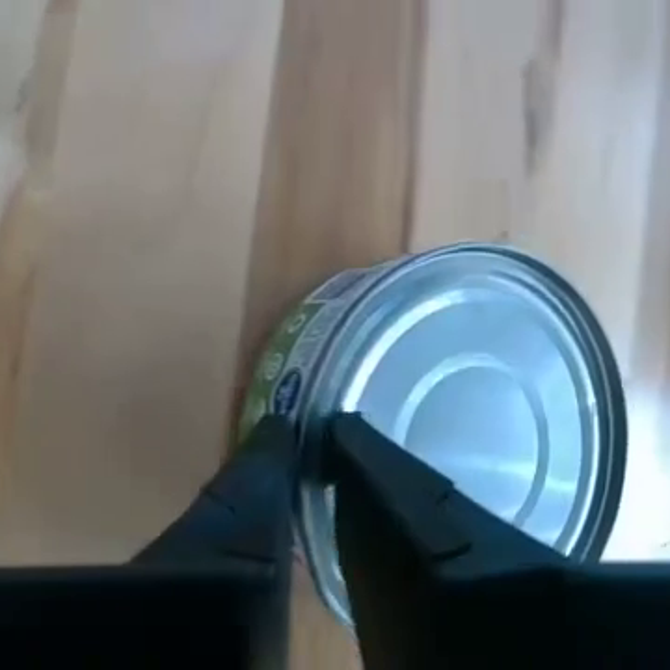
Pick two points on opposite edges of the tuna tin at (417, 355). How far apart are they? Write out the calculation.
Actual span ≈ 7.9 cm
Endpoints: (297, 309), (625, 435)
Span in pixels = √((625 - 297)² + (435 - 309)²) = 351 px
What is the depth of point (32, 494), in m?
0.115
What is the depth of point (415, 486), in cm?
7.6
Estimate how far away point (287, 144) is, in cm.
13.2
